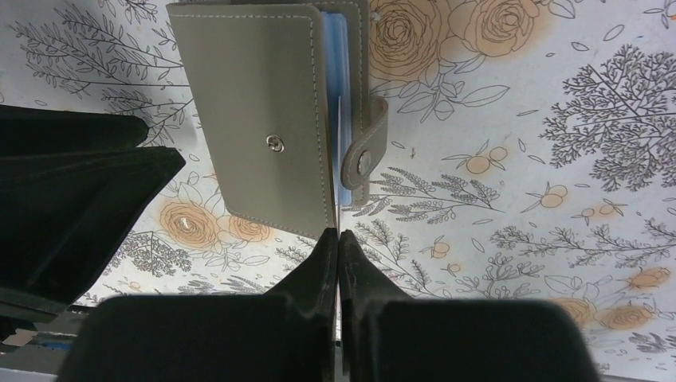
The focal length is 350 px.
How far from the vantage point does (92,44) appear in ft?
0.532

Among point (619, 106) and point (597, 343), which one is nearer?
point (619, 106)

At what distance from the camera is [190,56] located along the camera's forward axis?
0.142 meters

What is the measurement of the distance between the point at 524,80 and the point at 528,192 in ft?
0.202

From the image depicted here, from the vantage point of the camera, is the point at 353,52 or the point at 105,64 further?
the point at 105,64

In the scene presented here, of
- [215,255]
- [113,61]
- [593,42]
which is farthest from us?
[215,255]

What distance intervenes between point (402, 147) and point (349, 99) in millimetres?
54

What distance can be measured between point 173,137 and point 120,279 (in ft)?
0.485

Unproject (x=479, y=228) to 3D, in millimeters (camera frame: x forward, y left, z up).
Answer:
(201, -81, -20)

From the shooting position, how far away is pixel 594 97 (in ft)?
0.501

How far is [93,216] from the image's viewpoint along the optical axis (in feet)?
0.470

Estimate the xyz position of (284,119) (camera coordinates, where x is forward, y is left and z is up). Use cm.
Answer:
(13.7, 2.3, 3.0)

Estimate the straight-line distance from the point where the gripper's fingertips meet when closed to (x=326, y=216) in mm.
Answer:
12

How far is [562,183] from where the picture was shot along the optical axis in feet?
0.586

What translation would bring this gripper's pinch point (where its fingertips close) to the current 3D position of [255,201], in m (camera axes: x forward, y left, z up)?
(0.023, 0.042, 0.015)

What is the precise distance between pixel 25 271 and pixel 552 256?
25.7cm

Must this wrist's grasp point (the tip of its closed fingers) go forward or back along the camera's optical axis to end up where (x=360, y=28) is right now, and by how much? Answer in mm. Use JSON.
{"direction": "back", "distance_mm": 26}

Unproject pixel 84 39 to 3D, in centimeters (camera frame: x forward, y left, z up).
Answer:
(16.1, 12.2, 7.4)

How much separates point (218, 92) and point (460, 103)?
0.357 ft

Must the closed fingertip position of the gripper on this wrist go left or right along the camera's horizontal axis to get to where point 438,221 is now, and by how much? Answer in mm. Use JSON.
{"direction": "right", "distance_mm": 58}

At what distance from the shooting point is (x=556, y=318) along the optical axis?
1.30 inches

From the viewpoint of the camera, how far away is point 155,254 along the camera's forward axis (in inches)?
9.58

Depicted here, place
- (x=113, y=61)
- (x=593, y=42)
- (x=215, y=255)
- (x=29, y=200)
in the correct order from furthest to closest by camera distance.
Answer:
(x=215, y=255)
(x=113, y=61)
(x=593, y=42)
(x=29, y=200)

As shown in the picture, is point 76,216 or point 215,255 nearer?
point 76,216

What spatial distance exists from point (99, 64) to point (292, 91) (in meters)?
0.111

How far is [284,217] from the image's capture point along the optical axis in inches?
6.65

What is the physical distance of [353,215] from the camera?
205 millimetres
